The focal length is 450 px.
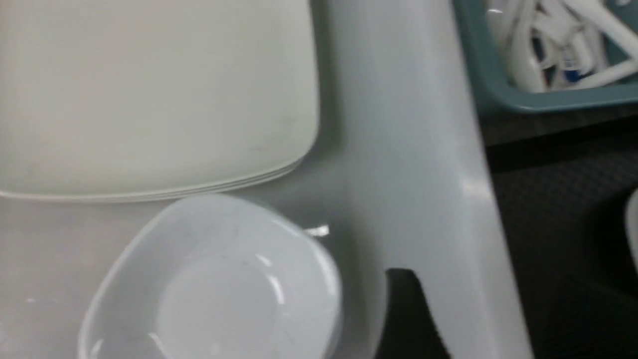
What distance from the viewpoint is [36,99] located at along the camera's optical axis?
0.313m

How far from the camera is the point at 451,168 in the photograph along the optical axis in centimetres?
22.4

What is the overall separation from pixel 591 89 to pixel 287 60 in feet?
0.728

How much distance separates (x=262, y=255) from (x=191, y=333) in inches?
2.35

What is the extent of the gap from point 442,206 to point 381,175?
78 mm

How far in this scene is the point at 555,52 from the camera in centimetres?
40.8

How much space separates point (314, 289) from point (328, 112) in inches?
6.63

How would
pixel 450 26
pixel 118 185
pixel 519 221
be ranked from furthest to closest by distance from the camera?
pixel 519 221 → pixel 118 185 → pixel 450 26

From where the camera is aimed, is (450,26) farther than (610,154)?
No

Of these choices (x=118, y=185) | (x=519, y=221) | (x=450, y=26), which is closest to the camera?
(x=450, y=26)

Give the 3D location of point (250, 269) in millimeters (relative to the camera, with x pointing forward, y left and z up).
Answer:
(275, 43, -51)

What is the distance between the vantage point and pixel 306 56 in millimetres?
342

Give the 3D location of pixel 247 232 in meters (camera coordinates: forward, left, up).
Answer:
(0.269, 0.044, -0.028)

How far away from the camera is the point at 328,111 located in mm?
378

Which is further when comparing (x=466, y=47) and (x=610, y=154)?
(x=610, y=154)

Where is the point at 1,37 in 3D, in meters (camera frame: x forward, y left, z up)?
(0.314, 0.223, 0.103)

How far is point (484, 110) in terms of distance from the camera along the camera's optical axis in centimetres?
37.1

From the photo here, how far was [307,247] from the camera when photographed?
0.867 ft

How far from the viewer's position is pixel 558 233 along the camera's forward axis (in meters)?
0.379

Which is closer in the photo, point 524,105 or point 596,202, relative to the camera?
point 524,105

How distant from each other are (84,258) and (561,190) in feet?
1.257

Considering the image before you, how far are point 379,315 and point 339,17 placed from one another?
0.785 feet

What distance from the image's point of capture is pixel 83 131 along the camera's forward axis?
314 mm
